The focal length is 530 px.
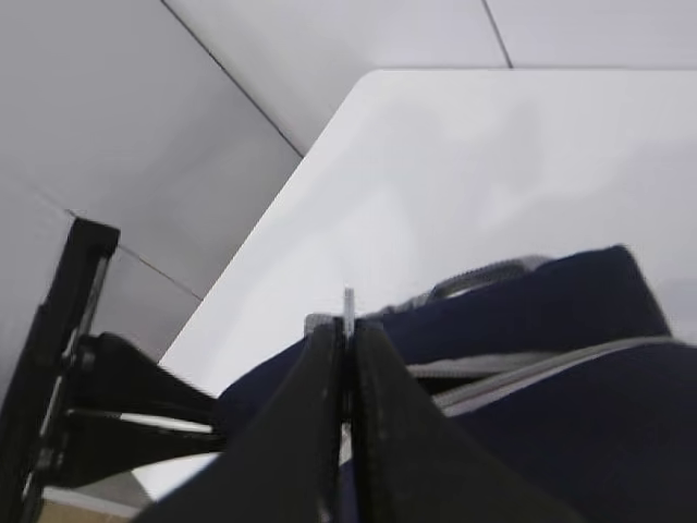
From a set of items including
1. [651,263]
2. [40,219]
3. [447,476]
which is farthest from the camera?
[40,219]

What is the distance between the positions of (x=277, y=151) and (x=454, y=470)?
49.16 inches

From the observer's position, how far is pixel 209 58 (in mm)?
1105

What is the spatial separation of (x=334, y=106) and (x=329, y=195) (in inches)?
13.70

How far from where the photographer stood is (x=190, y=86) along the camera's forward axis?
109.0 cm

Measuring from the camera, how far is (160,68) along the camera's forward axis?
3.401ft

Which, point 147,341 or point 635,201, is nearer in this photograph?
point 635,201

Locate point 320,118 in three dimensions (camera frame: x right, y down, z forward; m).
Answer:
(-0.062, -0.253, 1.093)

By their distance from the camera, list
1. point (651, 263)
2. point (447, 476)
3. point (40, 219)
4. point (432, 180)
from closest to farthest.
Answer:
point (447, 476) < point (651, 263) < point (432, 180) < point (40, 219)

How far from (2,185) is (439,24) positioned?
29.36 inches

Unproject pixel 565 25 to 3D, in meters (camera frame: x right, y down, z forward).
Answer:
(0.224, -0.226, 0.562)

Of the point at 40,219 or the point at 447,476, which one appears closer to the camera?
the point at 447,476

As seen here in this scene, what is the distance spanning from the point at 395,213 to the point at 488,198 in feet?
0.37

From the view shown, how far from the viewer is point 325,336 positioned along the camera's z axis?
0.348 ft

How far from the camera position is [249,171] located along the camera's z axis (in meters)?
1.23

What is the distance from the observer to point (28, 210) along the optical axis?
93.0cm

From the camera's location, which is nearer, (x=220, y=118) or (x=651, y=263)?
(x=651, y=263)

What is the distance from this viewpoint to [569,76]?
59.6 cm

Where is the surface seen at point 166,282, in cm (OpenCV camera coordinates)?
(-39.4, 8.7, 114.4)

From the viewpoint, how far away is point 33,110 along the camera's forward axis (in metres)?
0.91

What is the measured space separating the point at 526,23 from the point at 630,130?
170 millimetres

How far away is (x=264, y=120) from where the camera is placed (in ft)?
4.03
